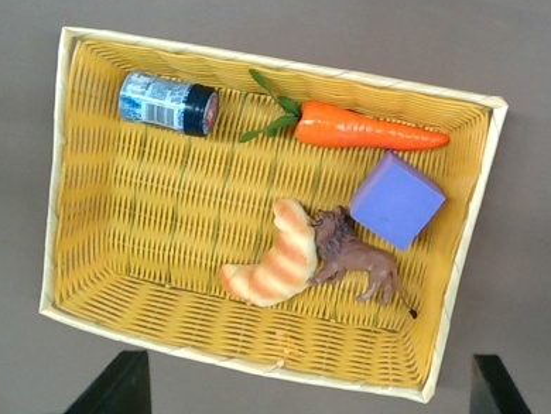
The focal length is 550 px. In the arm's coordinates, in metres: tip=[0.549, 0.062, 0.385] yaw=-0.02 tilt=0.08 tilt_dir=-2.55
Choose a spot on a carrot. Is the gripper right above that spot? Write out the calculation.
Carrot: pixel (322, 123)
Where the gripper would land: (361, 166)
Offset right in the image ≈ -0.035 m
Offset up in the image ≈ 0.045 m
Image right, in the arm's axes = (cos(yaw), sin(yaw)) = (cos(-0.02), sin(-0.02)) = (1.000, -0.020)
Image up, in the arm's axes = (-sin(yaw), cos(yaw)) = (0.020, 1.000)
Move = offset right · image right + offset up · image up = -0.035 · (1.000, -0.020) + 0.045 · (0.020, 1.000) = (-0.034, 0.046) m
Target = tip + move = (0.549, 0.062) + (-0.034, 0.046) = (0.515, 0.108) m
Length of the move = √((-0.034)² + 0.046²) = 0.057 m
Lined up (within 0.02 m)? 0.057 ≥ 0.02, so no
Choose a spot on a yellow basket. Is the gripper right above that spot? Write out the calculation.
Yellow basket: pixel (156, 207)
Where the gripper would land: (361, 166)
Offset right in the image ≈ -0.212 m
Offset up in the image ≈ -0.041 m
Image right, in the arm's axes = (cos(yaw), sin(yaw)) = (cos(-0.02), sin(-0.02)) = (1.000, -0.020)
Image up, in the arm's axes = (-sin(yaw), cos(yaw)) = (0.020, 1.000)
Move = offset right · image right + offset up · image up = -0.212 · (1.000, -0.020) + (-0.041) · (0.020, 1.000) = (-0.213, -0.037) m
Target = tip + move = (0.549, 0.062) + (-0.213, -0.037) = (0.336, 0.025) m
Length of the move = √((-0.213)² + (-0.037)²) = 0.216 m
Lined up (within 0.02 m)? 0.216 ≥ 0.02, so no
